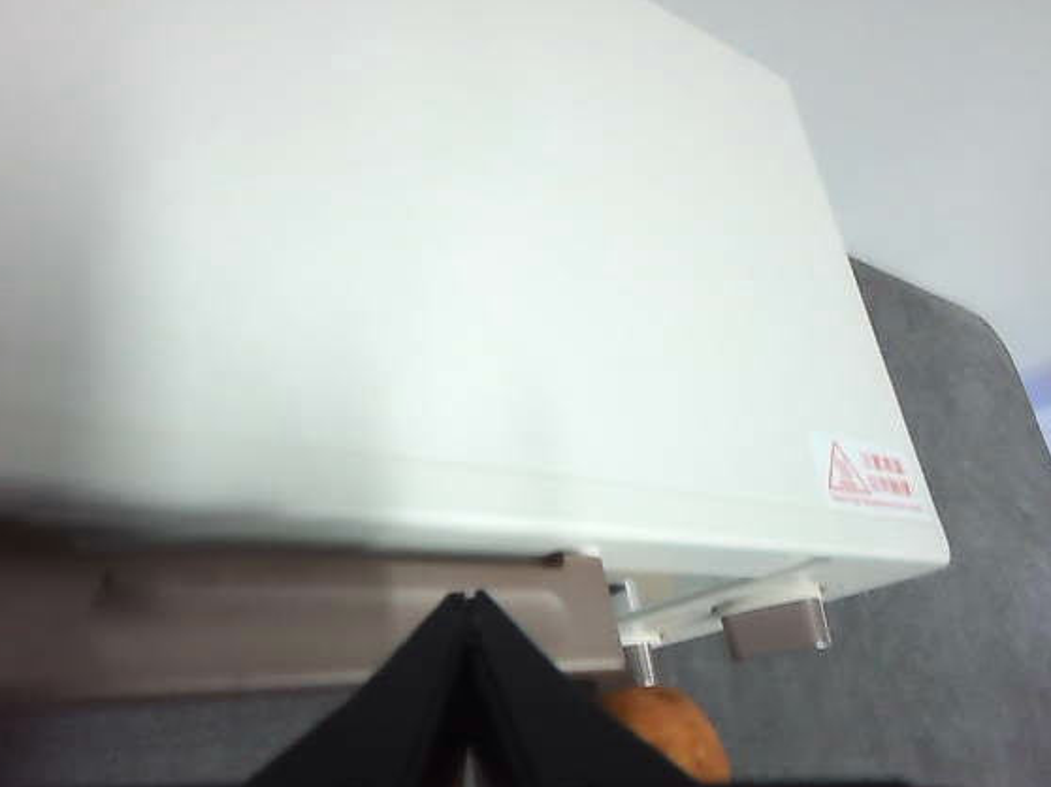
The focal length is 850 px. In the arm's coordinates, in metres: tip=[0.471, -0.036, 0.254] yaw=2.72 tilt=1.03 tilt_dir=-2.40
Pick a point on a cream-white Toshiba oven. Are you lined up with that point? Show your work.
Cream-white Toshiba oven: pixel (287, 319)
Going straight down, the gripper lands at: (367, 703)
Gap right in the image: about -0.024 m
Gap up in the image: about 0.071 m
Image right, in the arm's axes = (cos(yaw), sin(yaw)) = (cos(2.72), sin(2.72)) = (-0.912, 0.409)
Image up, in the arm's axes = (-sin(yaw), cos(yaw)) = (-0.409, -0.912)
Move = gap right * image right + gap up * image up = -0.024 * (-0.912, 0.409) + 0.071 * (-0.409, -0.912) = (-0.007, -0.075) m
Target = tip + move = (0.471, -0.036) + (-0.007, -0.075) = (0.464, -0.111) m
Length of the move = sqrt((-0.007)^2 + (-0.075)^2) = 0.075 m
Lined up (within 0.02 m)? 0.075 >= 0.02, so no
